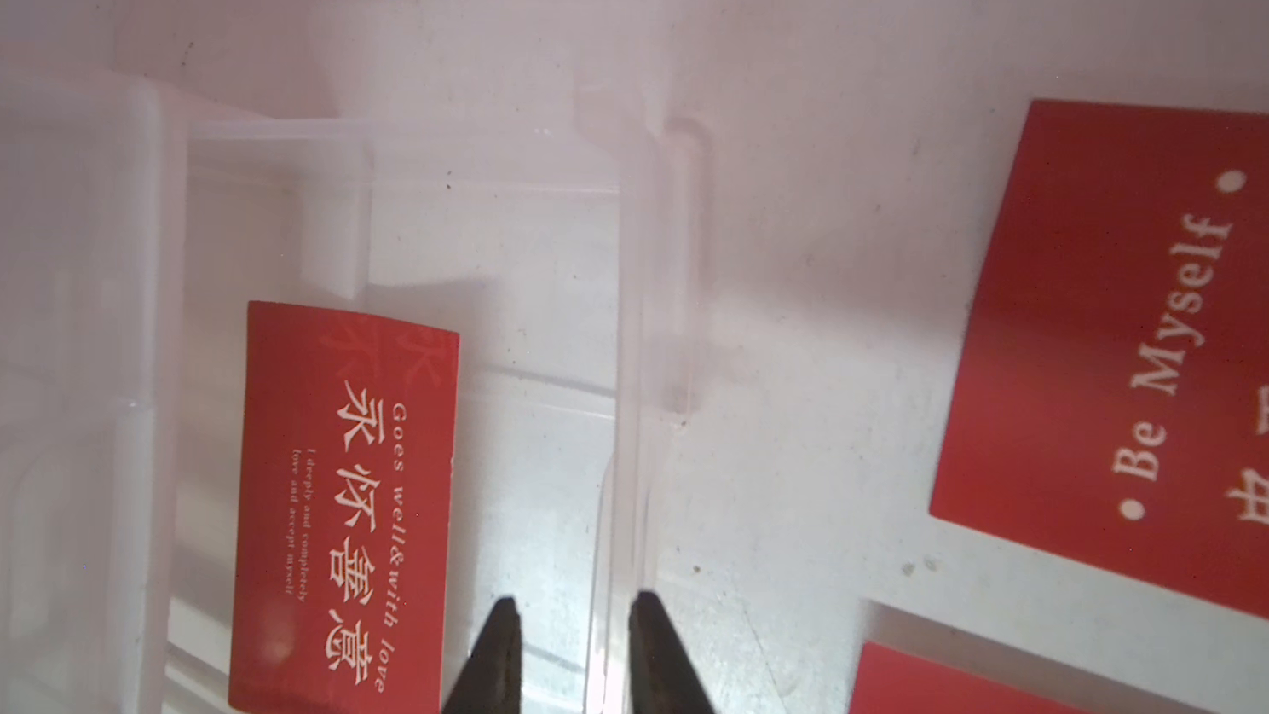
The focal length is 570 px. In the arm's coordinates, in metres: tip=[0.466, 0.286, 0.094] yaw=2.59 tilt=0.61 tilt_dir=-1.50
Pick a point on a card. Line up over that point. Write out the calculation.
Card: pixel (348, 380)
Where the gripper would land: (681, 495)
Offset right in the picture ≈ -0.108 m
Offset up in the picture ≈ 0.027 m
Picture right, in the arm's axes = (cos(yaw), sin(yaw)) = (cos(2.59), sin(2.59)) = (-0.852, 0.524)
Picture up, in the arm's axes = (-sin(yaw), cos(yaw)) = (-0.524, -0.852)
Move = offset right * picture right + offset up * picture up = -0.108 * (-0.852, 0.524) + 0.027 * (-0.524, -0.852) = (0.078, -0.080) m
New position = tip + move = (0.466, 0.286) + (0.078, -0.080) = (0.544, 0.206) m
Length of the move = sqrt(0.078^2 + (-0.080)^2) = 0.112 m
Already lined up (within 0.02 m)? 0.112 >= 0.02, so no
